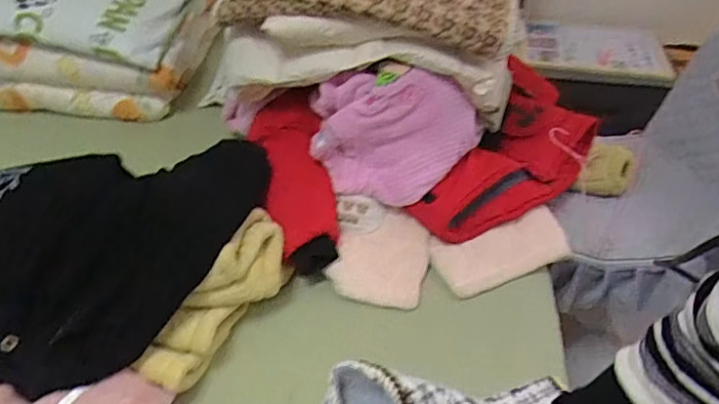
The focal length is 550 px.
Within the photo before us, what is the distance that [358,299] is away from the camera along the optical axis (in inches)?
38.45

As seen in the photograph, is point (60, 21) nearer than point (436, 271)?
No

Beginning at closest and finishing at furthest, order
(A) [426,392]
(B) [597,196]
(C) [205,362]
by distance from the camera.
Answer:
(A) [426,392], (C) [205,362], (B) [597,196]

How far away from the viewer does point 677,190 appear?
1.225 meters

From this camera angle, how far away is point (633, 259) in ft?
3.545

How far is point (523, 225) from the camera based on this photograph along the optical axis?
3.450 ft

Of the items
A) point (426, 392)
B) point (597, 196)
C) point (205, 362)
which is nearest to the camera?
point (426, 392)

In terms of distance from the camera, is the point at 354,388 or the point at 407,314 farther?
the point at 407,314

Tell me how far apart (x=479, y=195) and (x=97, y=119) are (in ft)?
3.043

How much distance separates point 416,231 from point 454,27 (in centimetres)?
36.4

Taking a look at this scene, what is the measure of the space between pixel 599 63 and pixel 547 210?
2.739ft

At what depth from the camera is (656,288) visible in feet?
3.718

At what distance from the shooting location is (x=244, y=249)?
0.892 m

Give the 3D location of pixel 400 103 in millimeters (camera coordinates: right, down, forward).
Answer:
(71, -172, 964)

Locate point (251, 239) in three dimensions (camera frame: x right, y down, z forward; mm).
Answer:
(-180, 63, 920)

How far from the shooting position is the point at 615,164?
1.194m

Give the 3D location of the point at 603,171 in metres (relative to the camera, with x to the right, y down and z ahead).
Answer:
(0.526, -0.066, 1.189)

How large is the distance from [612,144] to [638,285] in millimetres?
331

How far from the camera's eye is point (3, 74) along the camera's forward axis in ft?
4.281

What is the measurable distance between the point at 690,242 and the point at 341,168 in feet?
2.251

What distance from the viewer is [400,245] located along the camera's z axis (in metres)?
1.012

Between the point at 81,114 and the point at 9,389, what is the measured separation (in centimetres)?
79.1

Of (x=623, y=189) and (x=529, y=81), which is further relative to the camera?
(x=529, y=81)
